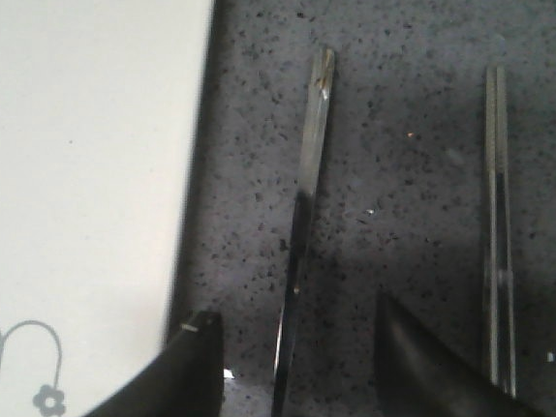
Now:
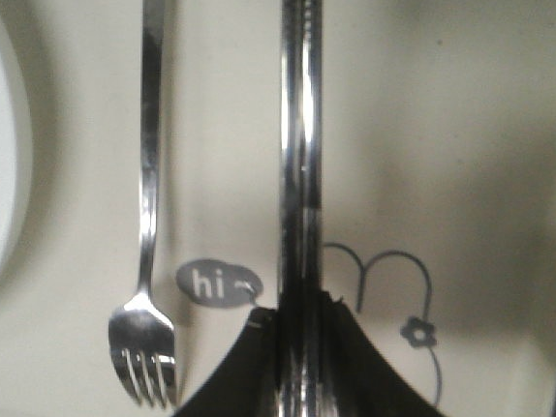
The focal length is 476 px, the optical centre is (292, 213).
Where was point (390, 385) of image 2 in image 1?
on the gripper
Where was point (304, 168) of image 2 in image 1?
out of view
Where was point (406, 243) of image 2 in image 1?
[41, 313]
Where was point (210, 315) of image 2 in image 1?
out of view
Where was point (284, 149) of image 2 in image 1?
out of view
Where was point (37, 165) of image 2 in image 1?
out of view
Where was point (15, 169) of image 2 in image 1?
out of view
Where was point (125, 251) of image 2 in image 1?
out of view
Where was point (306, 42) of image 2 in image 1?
out of view
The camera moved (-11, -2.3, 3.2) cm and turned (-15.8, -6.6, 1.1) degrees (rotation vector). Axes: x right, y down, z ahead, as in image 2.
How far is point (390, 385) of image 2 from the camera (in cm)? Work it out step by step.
In image 1: it moves with the camera, so can't triangulate
Depth ≈ 7.8 cm
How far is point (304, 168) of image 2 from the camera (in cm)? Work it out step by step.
In image 1: out of view, so can't triangulate
Depth ≈ 11.2 cm
